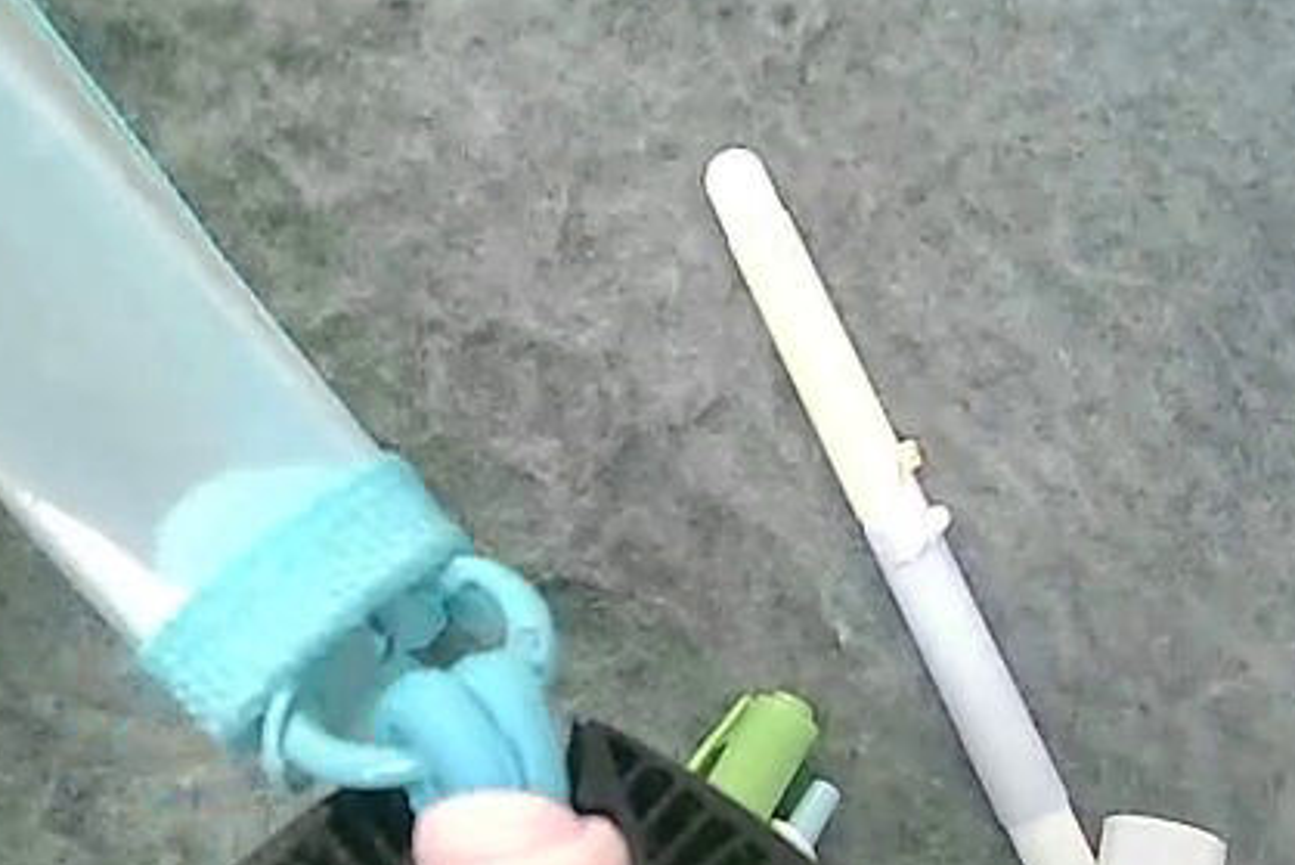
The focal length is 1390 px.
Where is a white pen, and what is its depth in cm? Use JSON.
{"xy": [875, 460], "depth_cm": 24.5}
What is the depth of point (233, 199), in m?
0.244
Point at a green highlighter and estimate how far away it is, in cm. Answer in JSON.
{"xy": [751, 754], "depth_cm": 22.7}
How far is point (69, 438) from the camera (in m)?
0.121
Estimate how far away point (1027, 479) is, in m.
0.261
